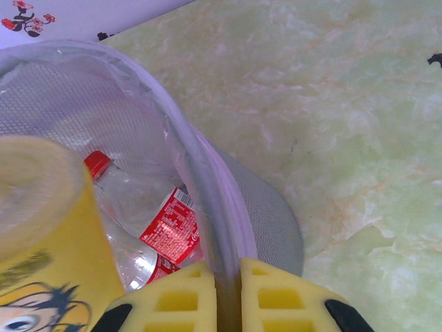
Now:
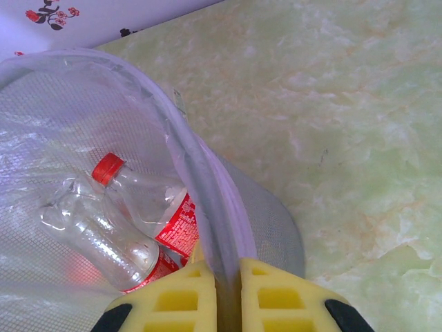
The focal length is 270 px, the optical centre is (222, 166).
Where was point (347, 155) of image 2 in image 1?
[315, 143]
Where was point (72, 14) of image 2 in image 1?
[47, 20]
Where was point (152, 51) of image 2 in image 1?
[129, 53]
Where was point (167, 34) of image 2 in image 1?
[142, 36]
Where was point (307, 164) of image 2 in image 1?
[279, 155]
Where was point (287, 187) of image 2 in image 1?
[261, 178]
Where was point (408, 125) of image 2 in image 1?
[370, 112]
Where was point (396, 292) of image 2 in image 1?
[364, 270]
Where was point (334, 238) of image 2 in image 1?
[306, 224]
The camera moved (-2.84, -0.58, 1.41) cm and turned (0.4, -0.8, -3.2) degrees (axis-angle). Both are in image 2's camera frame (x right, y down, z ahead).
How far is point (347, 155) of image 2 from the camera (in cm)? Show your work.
In image 1: (315, 143)
Lens distortion: small
Corrected for the turn = (315, 143) rotated by (-0.4, 0.8, 3.2) degrees = (320, 150)
Shift in x = 320 - 347 = -27 px
Pixels from centre = 320 - 222 = 98 px
Depth = (focal length · move right - pixels from centre · move ahead) / shift = (270 · (-2.84) - 98 · 1.41) / (-27) = (-766.8 - 138.18) / (-27) = -904.98 / (-27) = 33.5 cm
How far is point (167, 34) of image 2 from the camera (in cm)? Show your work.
In image 1: (142, 36)
Lens distortion: small
Corrected for the turn = (142, 36) rotated by (-0.4, 0.8, 3.2) degrees = (154, 35)
Shift in x = 154 - 167 = -13 px
Pixels from centre = 154 - 222 = -68 px
Depth = (focal length · move right - pixels from centre · move ahead) / shift = (270 · (-2.84) - (-68) · 1.41) / (-13) = (-766.8 - (-95.88)) / (-13) = -670.92 / (-13) = 51.6 cm
